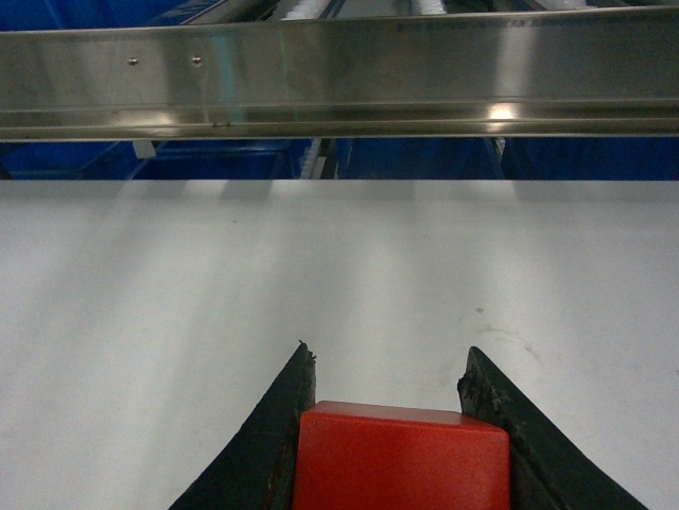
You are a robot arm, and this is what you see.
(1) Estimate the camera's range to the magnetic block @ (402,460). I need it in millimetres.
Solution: I'd say 67 mm.
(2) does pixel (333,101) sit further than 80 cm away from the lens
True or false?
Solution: false
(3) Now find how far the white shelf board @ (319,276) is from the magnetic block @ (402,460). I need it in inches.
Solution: approx 13.1 in
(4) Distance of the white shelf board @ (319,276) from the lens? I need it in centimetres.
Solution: 39.8 cm or so.
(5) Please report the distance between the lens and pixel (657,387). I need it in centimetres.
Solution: It's 31.2 cm away.
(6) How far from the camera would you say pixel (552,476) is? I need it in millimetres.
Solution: The depth is 65 mm.
